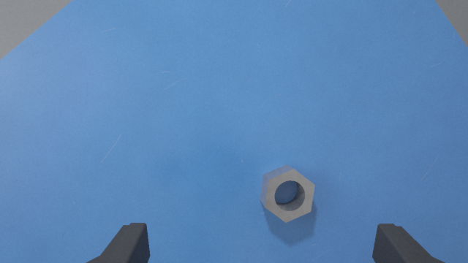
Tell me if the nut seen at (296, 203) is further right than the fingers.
yes

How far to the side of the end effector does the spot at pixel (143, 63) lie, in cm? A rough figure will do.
7 to the left

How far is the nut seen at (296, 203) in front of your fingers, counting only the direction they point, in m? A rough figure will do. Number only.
0.07

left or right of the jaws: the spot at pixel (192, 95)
left

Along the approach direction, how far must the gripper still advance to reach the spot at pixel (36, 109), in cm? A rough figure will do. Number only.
8

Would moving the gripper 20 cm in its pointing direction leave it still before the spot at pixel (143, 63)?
no

